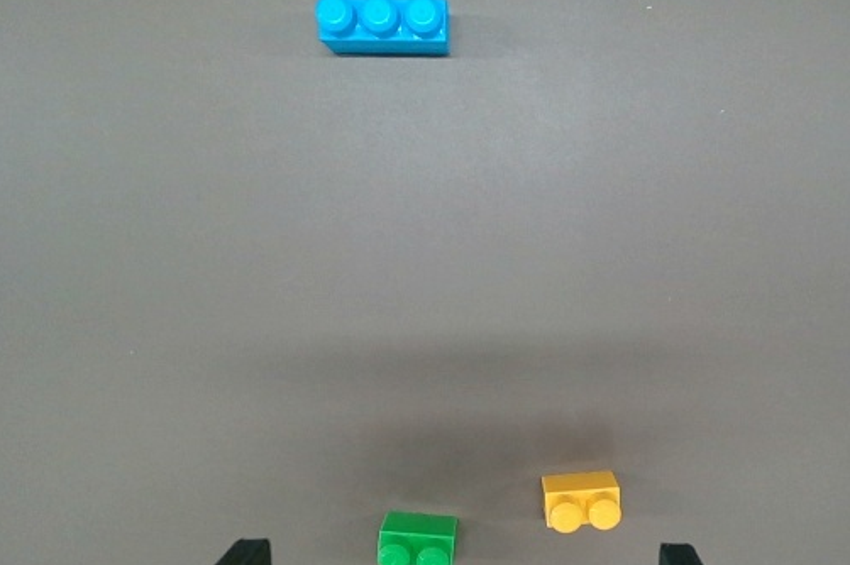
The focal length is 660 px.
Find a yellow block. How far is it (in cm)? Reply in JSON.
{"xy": [581, 499], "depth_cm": 54.2}
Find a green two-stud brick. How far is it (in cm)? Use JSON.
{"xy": [417, 540], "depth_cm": 54.1}
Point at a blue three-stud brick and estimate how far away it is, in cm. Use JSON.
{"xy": [383, 24], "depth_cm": 47.3}
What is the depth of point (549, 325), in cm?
55.8
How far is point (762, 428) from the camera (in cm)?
57.7
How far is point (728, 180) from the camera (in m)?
0.543
